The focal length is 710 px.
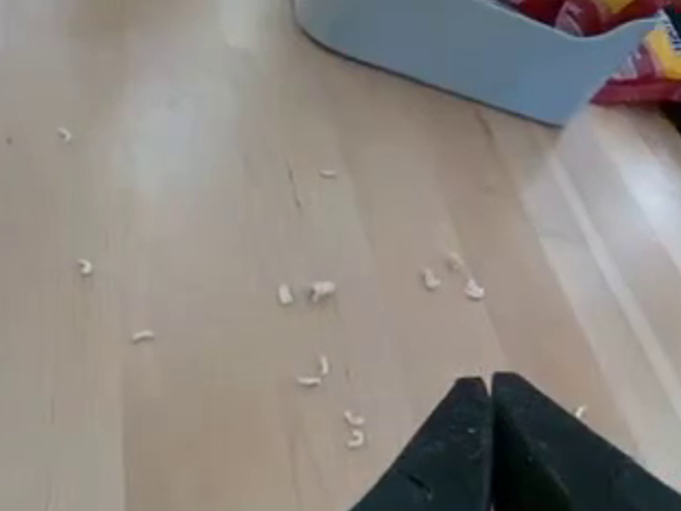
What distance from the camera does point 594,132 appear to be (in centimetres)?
44.3

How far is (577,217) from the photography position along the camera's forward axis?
0.364 meters

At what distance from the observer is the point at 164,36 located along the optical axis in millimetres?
337

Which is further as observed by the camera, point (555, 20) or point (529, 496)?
point (555, 20)

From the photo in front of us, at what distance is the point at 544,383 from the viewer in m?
0.269

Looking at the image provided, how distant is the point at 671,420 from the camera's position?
28.0 centimetres

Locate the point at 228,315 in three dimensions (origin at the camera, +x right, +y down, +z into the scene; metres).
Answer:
(-0.036, 0.020, 0.237)

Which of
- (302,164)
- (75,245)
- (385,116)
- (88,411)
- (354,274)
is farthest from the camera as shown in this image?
(385,116)

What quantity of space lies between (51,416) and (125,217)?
0.081m

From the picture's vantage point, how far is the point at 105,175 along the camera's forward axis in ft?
0.858

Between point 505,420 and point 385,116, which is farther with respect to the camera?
point 385,116

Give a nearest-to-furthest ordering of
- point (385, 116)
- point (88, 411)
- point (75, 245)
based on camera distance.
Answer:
point (88, 411) → point (75, 245) → point (385, 116)

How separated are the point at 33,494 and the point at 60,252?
81mm

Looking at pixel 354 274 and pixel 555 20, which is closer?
pixel 354 274

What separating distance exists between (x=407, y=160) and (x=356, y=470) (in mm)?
172

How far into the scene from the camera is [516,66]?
15.28 inches

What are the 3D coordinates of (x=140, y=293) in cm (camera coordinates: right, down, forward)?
(-6.2, 1.2, 23.1)

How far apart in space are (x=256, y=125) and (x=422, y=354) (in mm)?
128

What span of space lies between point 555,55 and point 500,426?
1.112ft

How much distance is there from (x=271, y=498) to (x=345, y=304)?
0.272 feet

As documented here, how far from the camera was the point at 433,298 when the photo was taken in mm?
279

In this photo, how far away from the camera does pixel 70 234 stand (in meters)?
0.238

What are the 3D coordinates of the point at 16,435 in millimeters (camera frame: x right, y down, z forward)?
(-82, 46, 186)
